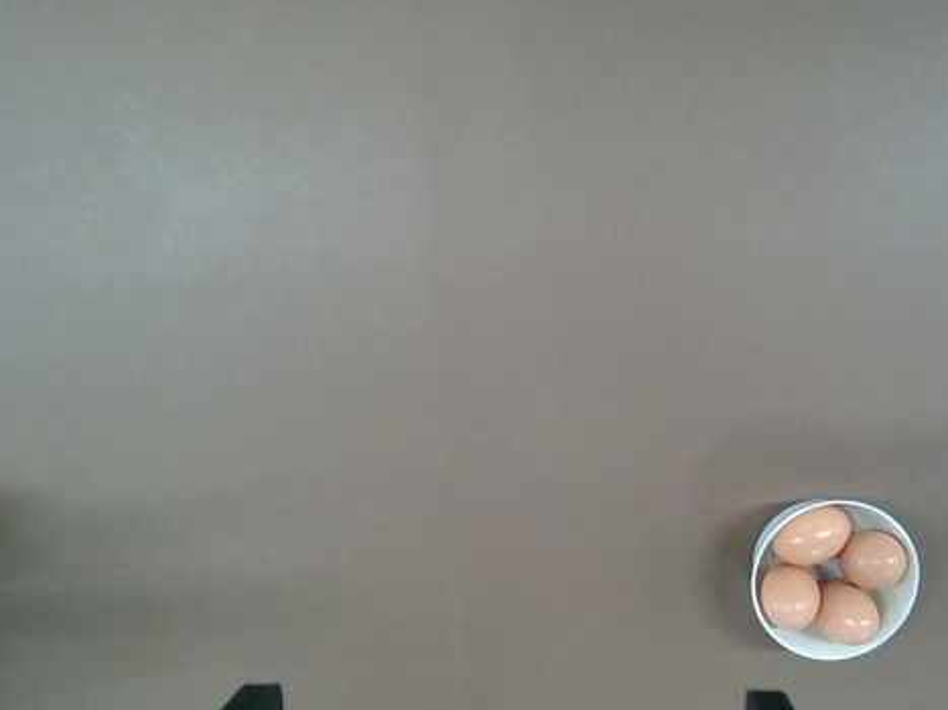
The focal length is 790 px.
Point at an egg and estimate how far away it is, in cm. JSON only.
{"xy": [819, 534], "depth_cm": 55.1}
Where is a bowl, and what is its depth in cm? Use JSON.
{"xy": [896, 601], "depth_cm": 57.1}
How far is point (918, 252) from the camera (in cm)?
55.6
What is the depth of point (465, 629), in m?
0.605
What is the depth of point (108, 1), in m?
0.525
